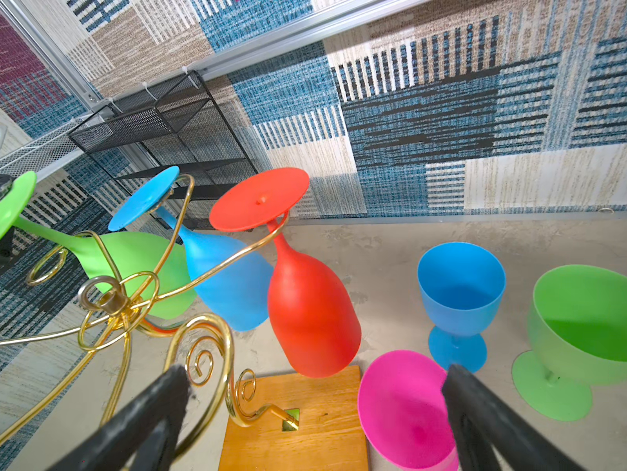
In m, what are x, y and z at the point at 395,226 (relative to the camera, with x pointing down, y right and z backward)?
(-0.019, 0.183, -0.585)

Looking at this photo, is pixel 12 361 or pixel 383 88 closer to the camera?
pixel 383 88

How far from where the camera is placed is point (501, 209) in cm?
53.1

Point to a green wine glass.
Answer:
[135,261]

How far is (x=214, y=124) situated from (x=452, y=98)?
0.501 meters

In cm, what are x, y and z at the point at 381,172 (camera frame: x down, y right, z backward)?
(-12.7, 14.8, -57.2)

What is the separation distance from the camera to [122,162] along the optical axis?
0.774 m

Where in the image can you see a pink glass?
[404,407]

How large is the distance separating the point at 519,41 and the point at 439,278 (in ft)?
1.061

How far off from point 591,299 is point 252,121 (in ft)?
1.988

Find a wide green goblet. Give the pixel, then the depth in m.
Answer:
(596, 326), 0.259 m

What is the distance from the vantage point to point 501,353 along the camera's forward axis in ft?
1.189

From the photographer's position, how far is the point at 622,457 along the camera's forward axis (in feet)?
0.880

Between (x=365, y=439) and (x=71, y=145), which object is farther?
(x=71, y=145)

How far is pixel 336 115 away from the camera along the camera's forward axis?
1.702 feet

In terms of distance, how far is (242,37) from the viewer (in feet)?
1.538

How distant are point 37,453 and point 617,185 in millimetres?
1145

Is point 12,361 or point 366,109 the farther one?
point 12,361

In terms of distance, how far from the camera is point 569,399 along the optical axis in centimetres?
30.7

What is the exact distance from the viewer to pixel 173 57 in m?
0.541
